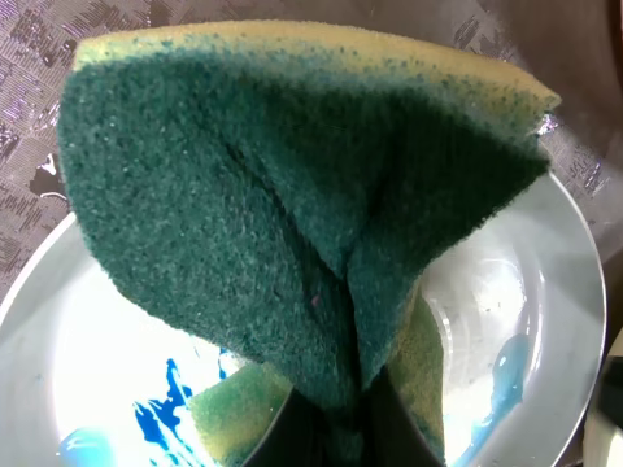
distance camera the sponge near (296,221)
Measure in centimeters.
About 7.4 cm
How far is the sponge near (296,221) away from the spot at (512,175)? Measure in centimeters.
About 3.7 cm
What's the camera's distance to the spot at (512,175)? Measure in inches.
About 2.6 in
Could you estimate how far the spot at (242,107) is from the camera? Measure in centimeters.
About 6.5 cm
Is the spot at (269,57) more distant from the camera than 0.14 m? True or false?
False
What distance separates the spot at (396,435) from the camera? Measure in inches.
About 2.4 in
